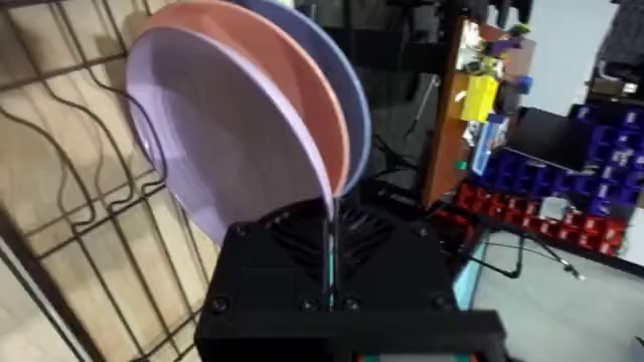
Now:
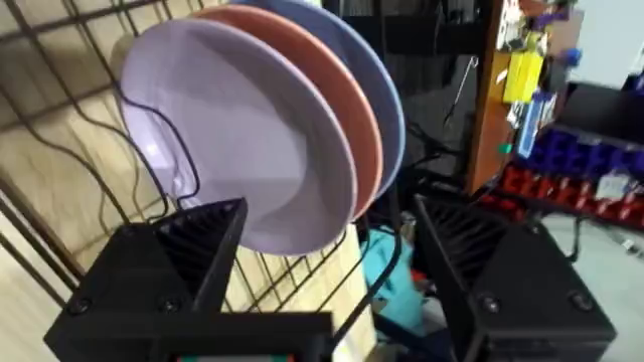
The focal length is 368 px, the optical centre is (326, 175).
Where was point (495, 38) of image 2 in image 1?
[455, 60]
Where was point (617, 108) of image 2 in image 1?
[560, 133]
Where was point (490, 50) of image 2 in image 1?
[450, 71]
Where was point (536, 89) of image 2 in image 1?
[491, 111]
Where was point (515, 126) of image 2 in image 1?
[470, 144]
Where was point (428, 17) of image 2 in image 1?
[395, 35]
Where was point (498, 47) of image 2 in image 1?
[458, 68]
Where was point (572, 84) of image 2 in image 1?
[523, 109]
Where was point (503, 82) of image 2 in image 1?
[461, 102]
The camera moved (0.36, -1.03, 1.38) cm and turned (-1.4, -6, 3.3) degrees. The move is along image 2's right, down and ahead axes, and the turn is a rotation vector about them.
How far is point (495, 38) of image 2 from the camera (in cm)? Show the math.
In image 1: (455, 60)
Lens distortion: small
With the camera's turn undone = (455, 60) rotated by (1.4, 6, -3.3) degrees = (494, 36)
Disparity in y = 36 - 38 = -2 px, too small to triangulate
Depth by eye ≈ 111.8 cm
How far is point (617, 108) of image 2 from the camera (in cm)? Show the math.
In image 1: (560, 133)
Lens distortion: small
With the camera's turn undone = (560, 133) rotated by (1.4, 6, -3.3) degrees = (616, 105)
Disparity in y = 105 - 108 = -3 px, too small to triangulate
Depth by eye ≈ 203.9 cm
